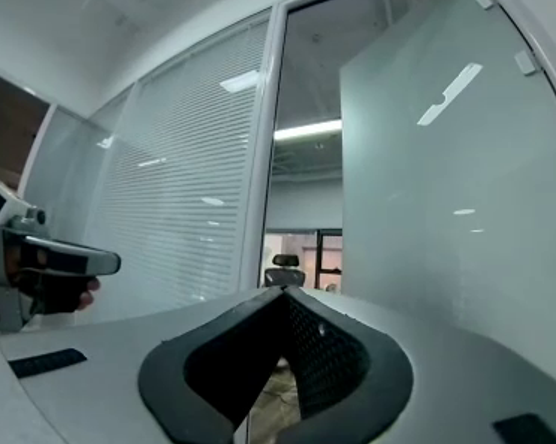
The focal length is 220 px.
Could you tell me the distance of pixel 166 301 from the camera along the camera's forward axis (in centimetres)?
73.8

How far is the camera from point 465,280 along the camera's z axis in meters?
0.418

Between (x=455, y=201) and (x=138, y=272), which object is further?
(x=138, y=272)

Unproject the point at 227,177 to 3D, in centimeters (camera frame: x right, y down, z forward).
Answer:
(-16.2, -14.2, 70.6)

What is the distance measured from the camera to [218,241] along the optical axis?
0.674m

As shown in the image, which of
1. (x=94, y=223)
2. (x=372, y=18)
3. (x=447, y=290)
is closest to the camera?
(x=447, y=290)

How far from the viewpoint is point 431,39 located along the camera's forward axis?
1.635 ft

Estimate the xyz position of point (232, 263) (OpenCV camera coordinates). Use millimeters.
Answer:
(-126, 119, 632)

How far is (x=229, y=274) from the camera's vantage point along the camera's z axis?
0.636 m

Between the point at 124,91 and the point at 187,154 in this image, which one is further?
the point at 124,91

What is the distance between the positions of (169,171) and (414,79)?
95.0 cm

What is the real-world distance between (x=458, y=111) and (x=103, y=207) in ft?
5.329

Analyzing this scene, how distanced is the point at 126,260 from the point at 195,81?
90.6 cm

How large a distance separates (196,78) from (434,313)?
1.276 m

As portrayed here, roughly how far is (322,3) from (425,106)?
0.759m

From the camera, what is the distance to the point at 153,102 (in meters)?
1.091

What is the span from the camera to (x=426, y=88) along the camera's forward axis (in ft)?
1.645

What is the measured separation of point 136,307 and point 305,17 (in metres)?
1.443

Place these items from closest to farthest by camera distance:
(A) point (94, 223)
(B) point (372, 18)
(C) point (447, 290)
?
(C) point (447, 290) → (B) point (372, 18) → (A) point (94, 223)

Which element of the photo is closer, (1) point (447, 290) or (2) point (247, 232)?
(1) point (447, 290)

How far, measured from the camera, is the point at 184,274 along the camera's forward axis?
2.364 ft

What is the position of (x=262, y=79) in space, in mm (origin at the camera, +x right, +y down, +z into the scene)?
(-57, -514, 715)

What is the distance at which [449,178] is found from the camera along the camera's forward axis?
18.09 inches
